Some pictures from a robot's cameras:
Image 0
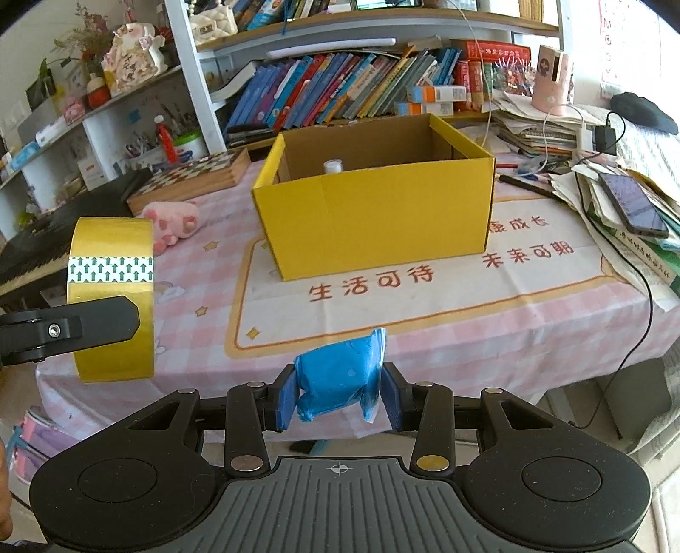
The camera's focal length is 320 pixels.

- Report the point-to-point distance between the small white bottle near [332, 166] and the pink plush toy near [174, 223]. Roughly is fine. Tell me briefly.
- Somewhere around 302 mm.
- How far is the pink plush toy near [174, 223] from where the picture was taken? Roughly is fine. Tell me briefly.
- About 445 mm.
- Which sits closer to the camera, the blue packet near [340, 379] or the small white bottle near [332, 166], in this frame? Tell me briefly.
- That would be the blue packet.
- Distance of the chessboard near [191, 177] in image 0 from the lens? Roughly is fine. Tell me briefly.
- 587 mm.
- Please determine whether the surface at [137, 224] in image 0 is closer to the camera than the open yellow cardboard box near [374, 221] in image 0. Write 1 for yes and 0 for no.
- 1
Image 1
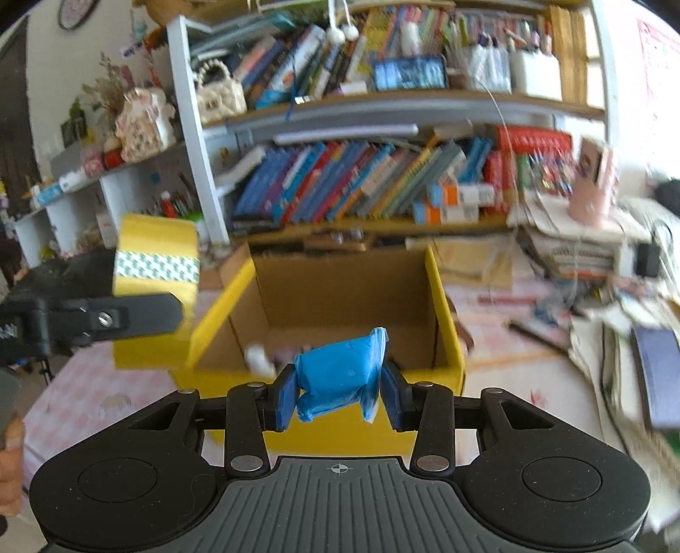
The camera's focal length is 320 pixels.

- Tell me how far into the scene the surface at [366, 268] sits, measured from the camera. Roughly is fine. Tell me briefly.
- 395 mm, roughly.
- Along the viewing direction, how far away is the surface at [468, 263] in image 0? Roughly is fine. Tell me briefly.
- Maybe 330 mm.
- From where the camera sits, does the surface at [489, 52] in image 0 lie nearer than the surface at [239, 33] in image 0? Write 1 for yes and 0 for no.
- 0
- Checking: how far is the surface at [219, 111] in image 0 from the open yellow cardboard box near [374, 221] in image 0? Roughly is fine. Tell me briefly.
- 625 mm
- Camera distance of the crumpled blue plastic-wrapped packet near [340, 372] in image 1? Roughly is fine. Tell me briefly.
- Roughly 120 mm.
